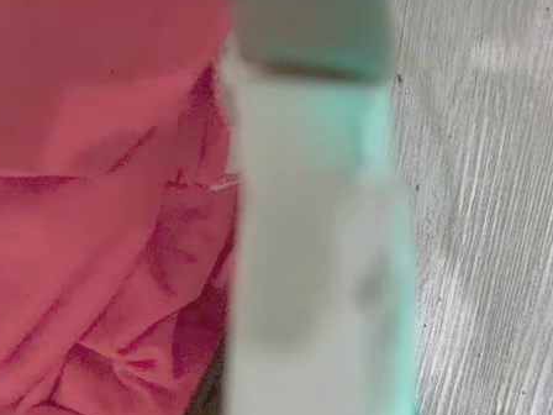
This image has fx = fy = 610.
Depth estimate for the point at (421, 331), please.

33.8 centimetres.

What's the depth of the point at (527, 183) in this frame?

31.3 centimetres.

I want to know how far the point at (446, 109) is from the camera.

31.5 centimetres.

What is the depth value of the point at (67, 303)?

15.2 centimetres.

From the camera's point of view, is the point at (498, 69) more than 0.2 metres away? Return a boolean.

True

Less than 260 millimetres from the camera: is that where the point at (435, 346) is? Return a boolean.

False

